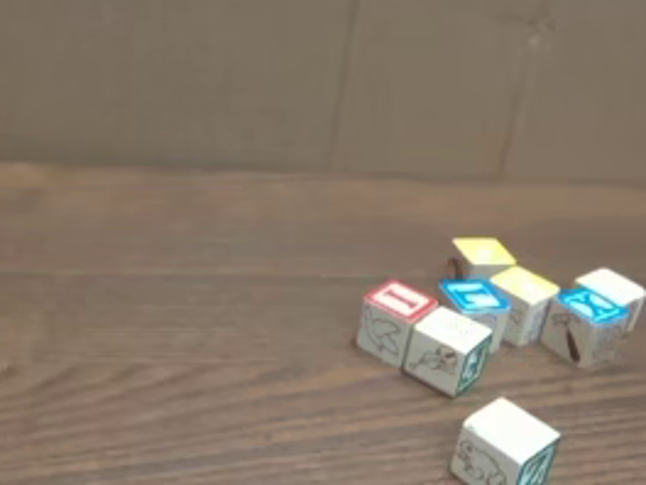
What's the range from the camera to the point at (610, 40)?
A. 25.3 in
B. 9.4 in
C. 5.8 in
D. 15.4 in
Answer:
A
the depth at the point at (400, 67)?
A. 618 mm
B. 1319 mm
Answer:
A
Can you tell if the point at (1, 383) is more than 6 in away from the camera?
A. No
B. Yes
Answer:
B
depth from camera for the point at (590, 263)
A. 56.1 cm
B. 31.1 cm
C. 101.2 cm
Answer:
A
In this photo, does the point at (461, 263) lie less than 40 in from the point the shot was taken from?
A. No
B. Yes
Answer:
B
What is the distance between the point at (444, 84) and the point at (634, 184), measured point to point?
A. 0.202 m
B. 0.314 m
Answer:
A
